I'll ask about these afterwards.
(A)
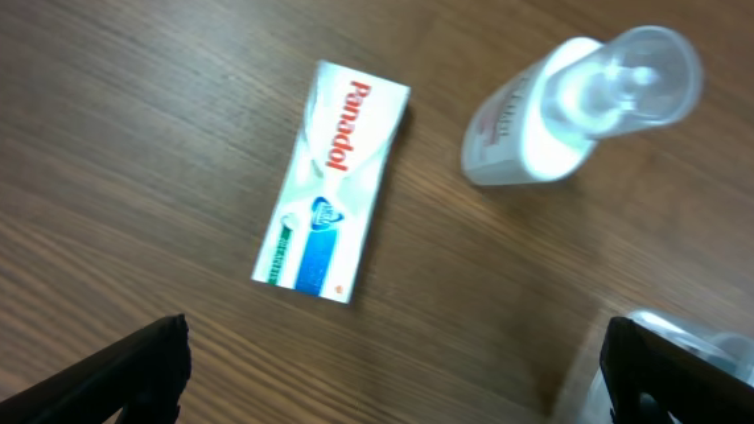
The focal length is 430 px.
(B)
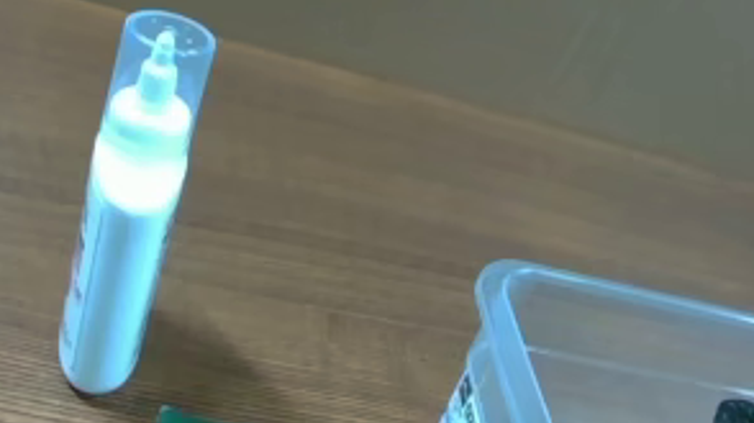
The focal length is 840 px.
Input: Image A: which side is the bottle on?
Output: right
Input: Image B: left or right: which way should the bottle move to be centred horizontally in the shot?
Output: right
